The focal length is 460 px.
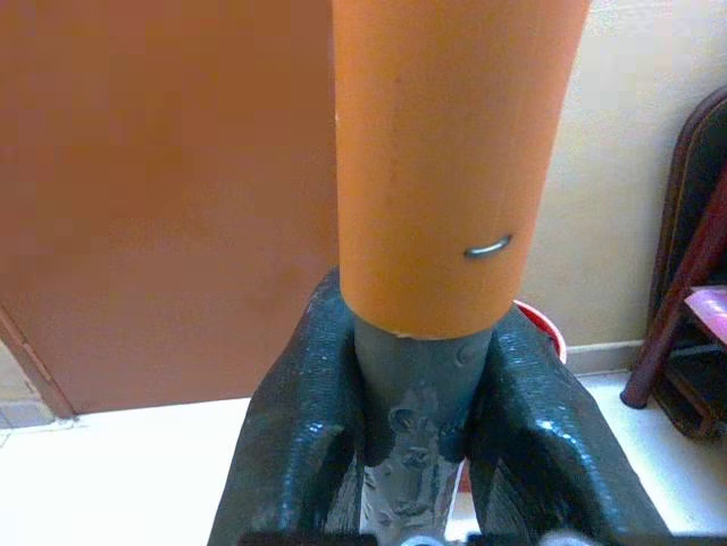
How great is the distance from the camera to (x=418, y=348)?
0.060 m

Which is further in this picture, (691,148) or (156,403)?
(156,403)

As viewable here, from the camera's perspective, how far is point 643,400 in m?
0.947

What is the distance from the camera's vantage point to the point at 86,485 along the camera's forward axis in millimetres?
861

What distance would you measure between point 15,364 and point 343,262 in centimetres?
108.8

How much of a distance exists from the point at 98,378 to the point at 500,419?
41.35 inches

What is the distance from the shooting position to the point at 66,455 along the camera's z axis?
909mm

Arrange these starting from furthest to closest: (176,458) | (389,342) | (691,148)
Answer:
1. (176,458)
2. (691,148)
3. (389,342)

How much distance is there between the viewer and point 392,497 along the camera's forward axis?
84mm

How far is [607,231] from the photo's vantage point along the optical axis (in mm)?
855

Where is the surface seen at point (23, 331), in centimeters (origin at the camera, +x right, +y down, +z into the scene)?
(-64.9, 10.8, 85.6)

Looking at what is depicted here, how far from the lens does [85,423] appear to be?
960 mm

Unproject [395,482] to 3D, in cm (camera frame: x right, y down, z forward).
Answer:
(0.5, 3.6, 8.0)

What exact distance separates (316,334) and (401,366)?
1.4 centimetres

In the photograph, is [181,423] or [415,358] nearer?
[415,358]

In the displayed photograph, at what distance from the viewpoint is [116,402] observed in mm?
964

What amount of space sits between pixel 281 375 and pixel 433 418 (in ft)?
0.076

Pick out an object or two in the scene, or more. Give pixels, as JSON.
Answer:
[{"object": "orange grip", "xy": [446, 160]}]
